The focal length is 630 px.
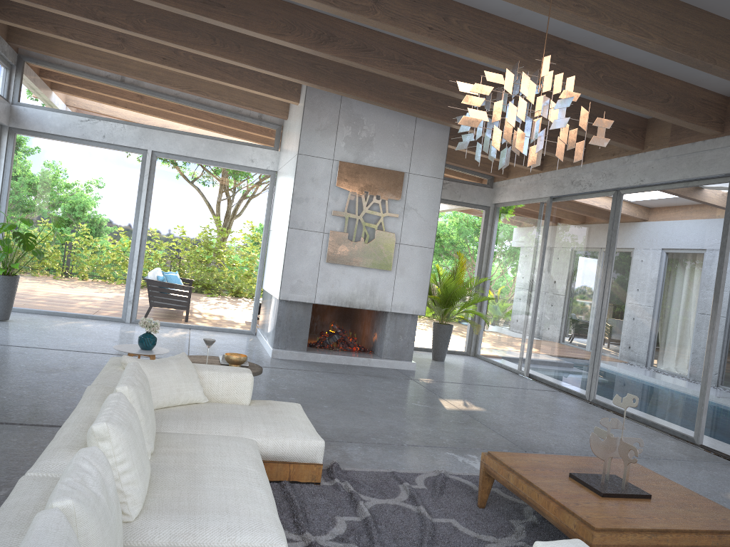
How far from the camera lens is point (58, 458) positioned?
2258 millimetres

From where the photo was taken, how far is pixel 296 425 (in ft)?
13.0

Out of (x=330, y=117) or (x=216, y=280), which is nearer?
(x=330, y=117)

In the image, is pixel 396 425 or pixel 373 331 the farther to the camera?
pixel 373 331

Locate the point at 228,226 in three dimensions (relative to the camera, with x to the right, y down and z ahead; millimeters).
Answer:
(-2184, -747, 10115)

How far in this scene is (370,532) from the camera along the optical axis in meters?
3.20

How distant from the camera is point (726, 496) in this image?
15.5 ft

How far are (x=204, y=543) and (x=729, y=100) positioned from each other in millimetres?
6428

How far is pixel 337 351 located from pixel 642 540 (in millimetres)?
6256

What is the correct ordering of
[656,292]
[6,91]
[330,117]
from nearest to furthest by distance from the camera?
[656,292], [330,117], [6,91]

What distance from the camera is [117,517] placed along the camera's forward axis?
77.1 inches

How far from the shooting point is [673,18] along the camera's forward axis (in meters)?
4.75

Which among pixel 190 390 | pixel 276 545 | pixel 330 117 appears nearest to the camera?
pixel 276 545

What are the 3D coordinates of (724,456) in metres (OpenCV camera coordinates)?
(3.39, 1.73, 5.96)

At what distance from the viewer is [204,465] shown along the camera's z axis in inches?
118

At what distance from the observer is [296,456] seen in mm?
3757

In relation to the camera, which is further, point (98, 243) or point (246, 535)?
point (98, 243)

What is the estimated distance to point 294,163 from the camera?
8.42 m

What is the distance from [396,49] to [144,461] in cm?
528

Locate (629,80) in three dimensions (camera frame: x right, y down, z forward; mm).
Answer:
(2526, -1846, 6030)

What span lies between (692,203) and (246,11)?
509 centimetres

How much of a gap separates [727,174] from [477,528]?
4792mm

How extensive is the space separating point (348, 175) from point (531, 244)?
329 centimetres
